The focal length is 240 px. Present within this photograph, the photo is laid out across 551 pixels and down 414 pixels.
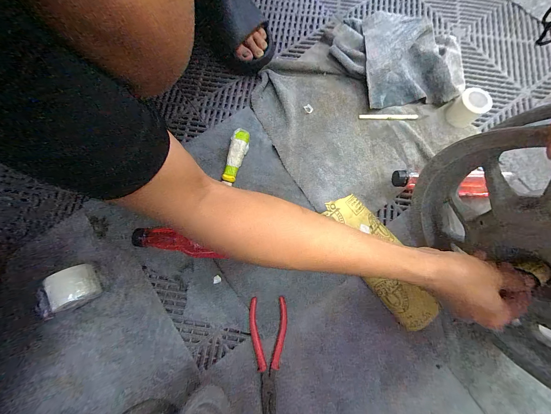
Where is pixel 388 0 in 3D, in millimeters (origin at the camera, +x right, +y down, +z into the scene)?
(269, -492, 574)

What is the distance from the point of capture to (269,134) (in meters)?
0.483

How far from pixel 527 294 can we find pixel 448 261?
0.360 feet

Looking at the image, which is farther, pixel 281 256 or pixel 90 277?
pixel 90 277

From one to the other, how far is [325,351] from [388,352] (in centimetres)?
10.5

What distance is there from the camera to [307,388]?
37.9 centimetres

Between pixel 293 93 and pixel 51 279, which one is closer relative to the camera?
pixel 51 279

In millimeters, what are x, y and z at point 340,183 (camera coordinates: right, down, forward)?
(126, -46, 463)

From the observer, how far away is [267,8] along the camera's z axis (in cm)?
57.2

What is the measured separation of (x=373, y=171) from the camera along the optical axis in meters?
0.466

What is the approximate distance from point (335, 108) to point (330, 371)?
0.480 metres

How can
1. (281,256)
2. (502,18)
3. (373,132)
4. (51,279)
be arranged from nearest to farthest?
(281,256)
(51,279)
(373,132)
(502,18)

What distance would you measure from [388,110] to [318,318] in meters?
0.424

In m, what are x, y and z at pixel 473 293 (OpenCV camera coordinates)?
(0.197, 0.086, 0.239)

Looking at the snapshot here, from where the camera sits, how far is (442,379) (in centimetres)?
38.6

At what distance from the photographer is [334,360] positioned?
38.9cm

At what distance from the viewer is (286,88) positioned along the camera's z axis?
492mm

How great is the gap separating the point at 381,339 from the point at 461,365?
12.8cm

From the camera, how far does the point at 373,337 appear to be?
0.401 meters

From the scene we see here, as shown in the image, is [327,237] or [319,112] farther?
[319,112]

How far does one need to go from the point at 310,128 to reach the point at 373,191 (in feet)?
0.576

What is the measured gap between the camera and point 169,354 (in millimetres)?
481

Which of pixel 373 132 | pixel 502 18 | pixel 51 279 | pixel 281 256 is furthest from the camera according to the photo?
pixel 502 18
